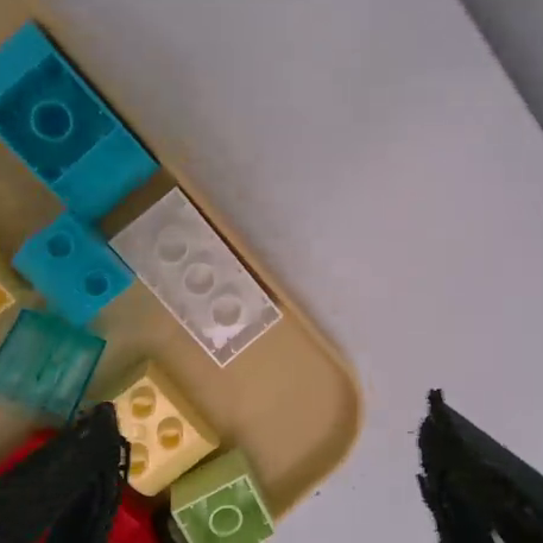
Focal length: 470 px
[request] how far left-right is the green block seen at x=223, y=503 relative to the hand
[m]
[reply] Left by 0.017 m
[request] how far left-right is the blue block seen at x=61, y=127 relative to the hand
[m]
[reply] Left by 0.068 m
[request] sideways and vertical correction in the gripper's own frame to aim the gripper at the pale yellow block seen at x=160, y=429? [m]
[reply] Left by 0.040 m; down by 0.062 m
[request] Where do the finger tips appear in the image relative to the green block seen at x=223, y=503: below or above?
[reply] Above
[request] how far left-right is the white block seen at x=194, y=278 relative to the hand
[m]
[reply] Left by 0.027 m
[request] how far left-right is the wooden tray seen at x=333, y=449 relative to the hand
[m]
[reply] Right by 0.030 m
